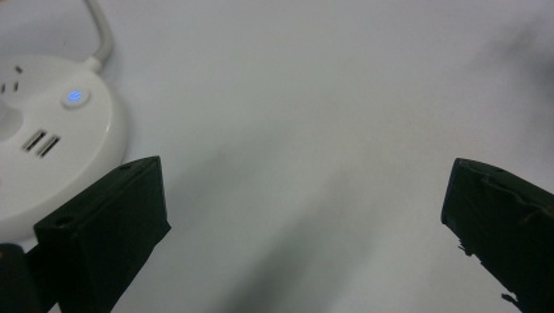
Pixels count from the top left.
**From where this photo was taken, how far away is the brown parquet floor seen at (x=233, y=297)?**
I can't see the brown parquet floor here.

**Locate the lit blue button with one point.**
(x=75, y=97)

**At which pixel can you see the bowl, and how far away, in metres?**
I can't answer that: there isn't a bowl in the photo.

